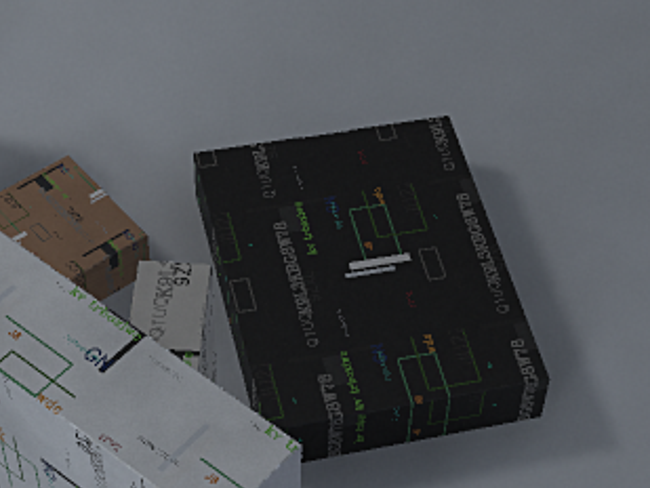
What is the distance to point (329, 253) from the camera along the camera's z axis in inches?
41.47

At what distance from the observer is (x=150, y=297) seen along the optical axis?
854mm

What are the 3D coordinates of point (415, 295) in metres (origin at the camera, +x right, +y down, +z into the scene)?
(0.055, 0.031, 1.034)

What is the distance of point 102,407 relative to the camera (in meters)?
0.69

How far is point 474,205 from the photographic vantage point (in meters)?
1.08

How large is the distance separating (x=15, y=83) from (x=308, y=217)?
9.94 inches

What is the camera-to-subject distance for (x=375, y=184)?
3.578ft

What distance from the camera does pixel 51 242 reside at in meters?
1.06

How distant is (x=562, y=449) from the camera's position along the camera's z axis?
101.6 centimetres

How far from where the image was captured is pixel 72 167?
3.601 feet

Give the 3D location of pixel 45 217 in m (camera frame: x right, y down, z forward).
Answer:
(-0.171, -0.016, 1.070)

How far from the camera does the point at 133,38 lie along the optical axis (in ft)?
4.02

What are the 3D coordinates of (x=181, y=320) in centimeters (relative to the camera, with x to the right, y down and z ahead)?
(-7.0, 3.8, 84.6)
